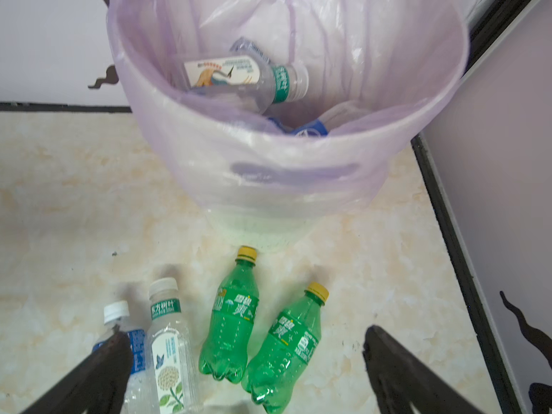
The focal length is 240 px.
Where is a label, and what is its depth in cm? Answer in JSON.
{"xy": [289, 331], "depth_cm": 30.7}
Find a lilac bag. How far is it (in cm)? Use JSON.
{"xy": [382, 52], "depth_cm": 25.7}
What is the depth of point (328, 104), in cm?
35.4
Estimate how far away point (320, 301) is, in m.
0.338
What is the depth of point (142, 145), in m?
0.492
